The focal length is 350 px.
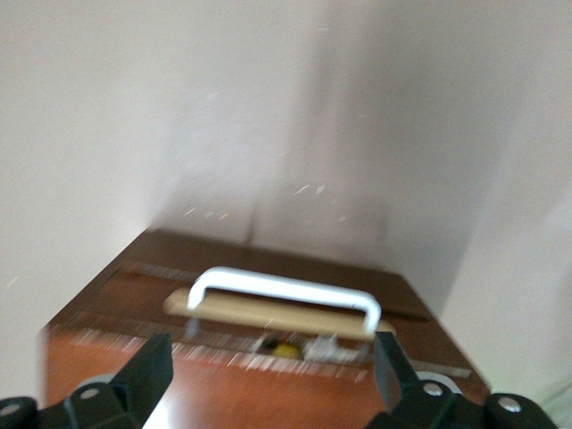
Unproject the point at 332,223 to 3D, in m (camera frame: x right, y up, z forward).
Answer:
(0.055, -0.007, 0.443)

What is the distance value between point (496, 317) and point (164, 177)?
49.9 centimetres

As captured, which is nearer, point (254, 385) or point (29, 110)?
point (254, 385)

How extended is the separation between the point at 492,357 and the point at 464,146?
33.2 centimetres

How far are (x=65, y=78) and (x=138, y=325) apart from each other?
0.296 metres

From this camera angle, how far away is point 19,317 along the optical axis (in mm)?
465

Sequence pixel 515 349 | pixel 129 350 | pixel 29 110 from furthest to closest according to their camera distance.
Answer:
1. pixel 515 349
2. pixel 29 110
3. pixel 129 350

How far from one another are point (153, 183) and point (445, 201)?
36.5 cm

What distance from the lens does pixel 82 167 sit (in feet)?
1.338

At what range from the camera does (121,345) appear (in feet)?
0.792

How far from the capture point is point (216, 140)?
1.326ft

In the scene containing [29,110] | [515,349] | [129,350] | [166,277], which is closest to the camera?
[129,350]

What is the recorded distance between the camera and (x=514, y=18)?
0.379 meters

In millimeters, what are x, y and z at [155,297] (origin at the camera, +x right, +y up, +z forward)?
(-111, -65, 286)

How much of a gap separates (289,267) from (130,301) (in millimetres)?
184

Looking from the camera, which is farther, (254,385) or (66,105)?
(66,105)

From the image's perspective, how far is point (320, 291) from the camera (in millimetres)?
293

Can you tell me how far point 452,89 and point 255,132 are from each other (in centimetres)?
23.5

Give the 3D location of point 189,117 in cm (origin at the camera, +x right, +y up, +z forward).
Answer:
(-11.4, 11.5, 39.5)

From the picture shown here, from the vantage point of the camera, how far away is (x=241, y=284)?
282 mm

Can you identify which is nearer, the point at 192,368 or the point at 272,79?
the point at 192,368

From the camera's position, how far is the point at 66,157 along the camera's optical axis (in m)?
0.404

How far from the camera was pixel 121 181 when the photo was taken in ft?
1.362
